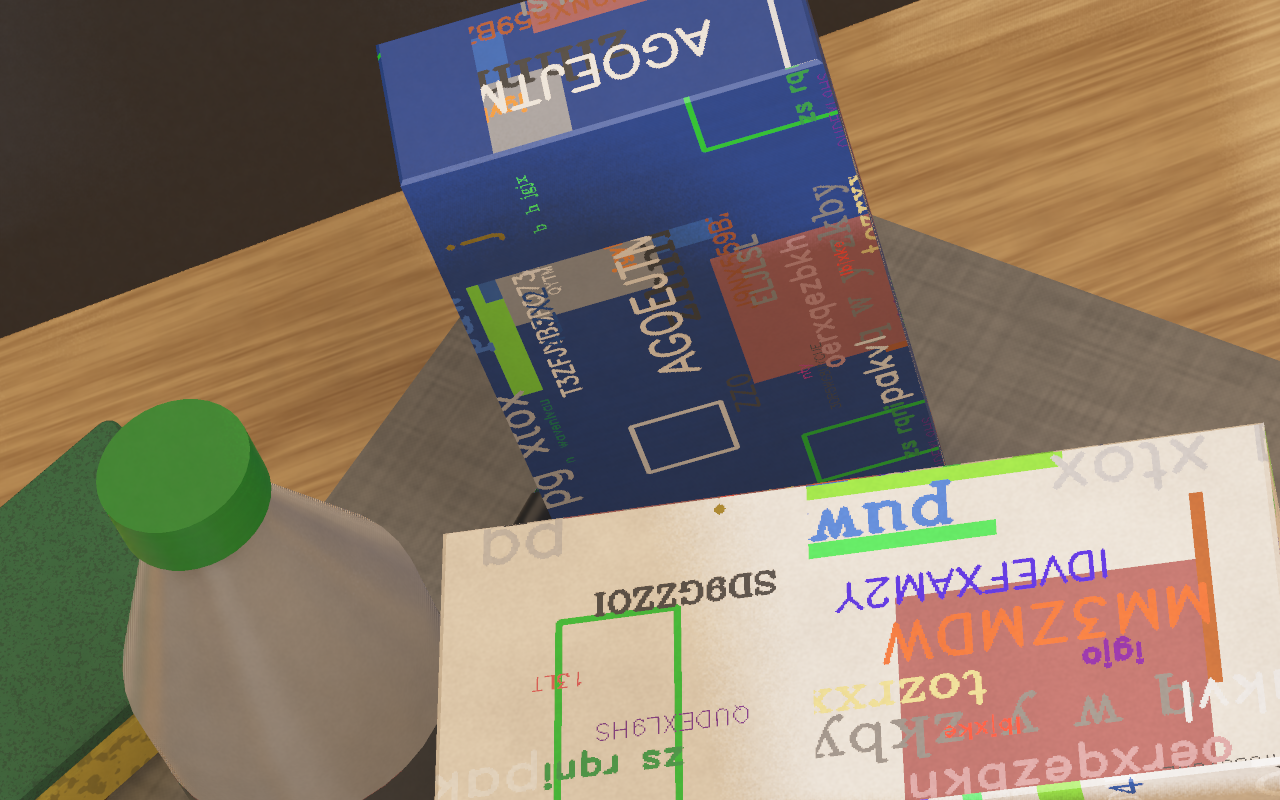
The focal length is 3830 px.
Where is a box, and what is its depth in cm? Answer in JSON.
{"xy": [658, 247], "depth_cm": 79.2}
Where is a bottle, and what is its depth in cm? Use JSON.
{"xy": [266, 623], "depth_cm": 72.6}
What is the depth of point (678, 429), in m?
0.842
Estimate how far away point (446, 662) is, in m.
0.624
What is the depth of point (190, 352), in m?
0.992
